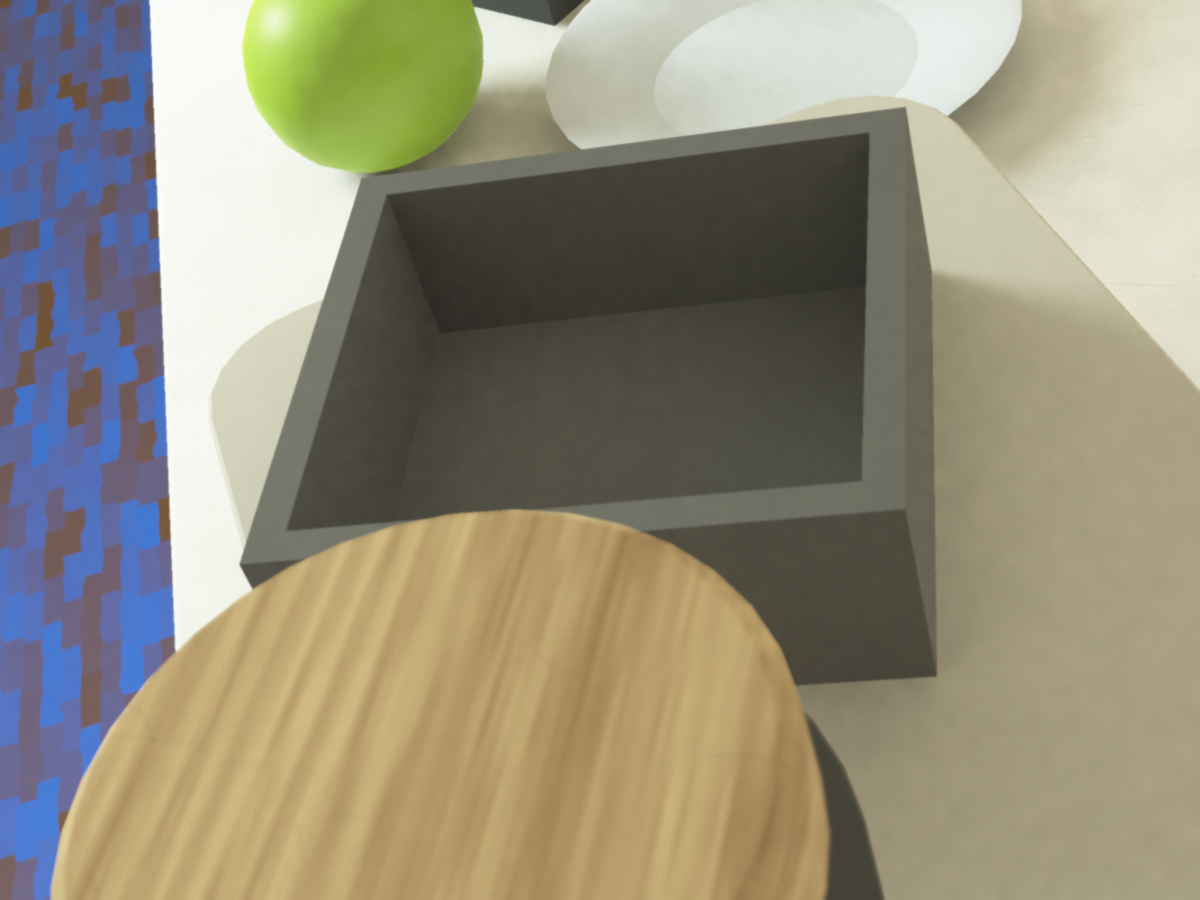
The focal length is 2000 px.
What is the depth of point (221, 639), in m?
0.178
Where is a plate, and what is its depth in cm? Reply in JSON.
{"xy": [763, 61], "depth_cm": 70.3}
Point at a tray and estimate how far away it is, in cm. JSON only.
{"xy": [646, 371], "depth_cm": 35.8}
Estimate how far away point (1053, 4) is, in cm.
69.3
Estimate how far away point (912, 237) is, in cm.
32.8
